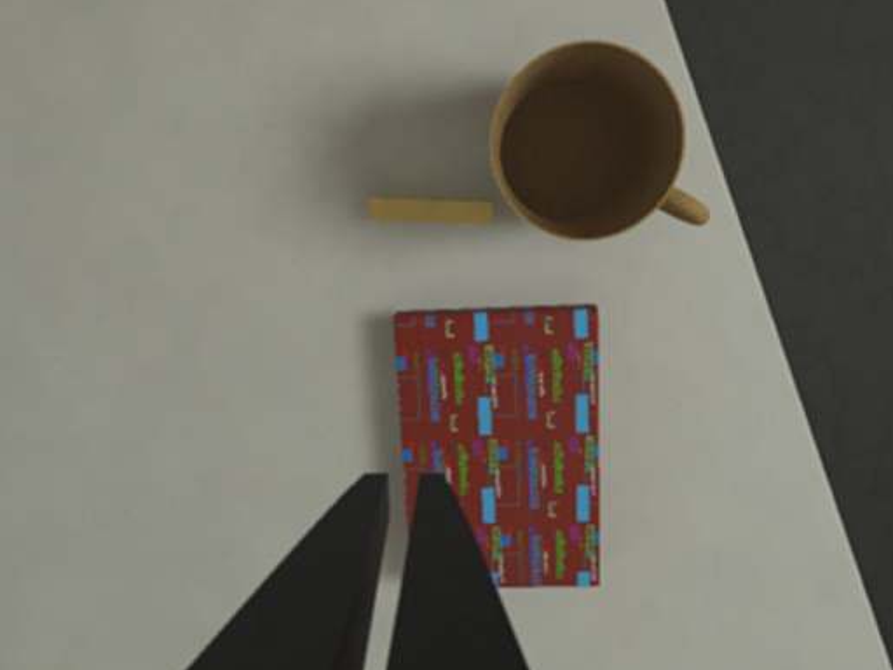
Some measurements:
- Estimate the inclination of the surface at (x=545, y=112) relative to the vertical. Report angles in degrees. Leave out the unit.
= 90
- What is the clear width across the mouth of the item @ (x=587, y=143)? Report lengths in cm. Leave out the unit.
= 9.1
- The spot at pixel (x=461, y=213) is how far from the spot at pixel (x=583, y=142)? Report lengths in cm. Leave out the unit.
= 8.6
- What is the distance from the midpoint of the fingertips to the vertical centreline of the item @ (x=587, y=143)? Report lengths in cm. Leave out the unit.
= 8.4
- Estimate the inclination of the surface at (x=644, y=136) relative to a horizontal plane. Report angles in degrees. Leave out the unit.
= 86
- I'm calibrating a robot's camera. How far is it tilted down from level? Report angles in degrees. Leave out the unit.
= 77
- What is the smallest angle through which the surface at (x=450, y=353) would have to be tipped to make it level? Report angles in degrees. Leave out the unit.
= 0
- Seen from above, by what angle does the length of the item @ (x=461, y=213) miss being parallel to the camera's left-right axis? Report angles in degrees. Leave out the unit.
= 1
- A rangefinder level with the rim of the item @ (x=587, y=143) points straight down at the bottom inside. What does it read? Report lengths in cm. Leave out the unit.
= 9.2
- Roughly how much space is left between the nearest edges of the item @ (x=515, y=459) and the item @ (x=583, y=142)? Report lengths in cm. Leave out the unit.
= 5.1
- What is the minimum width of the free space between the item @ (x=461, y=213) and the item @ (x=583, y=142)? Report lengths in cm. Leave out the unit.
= 1.1
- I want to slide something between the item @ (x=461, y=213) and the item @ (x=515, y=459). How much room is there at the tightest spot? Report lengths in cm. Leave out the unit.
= 5.3
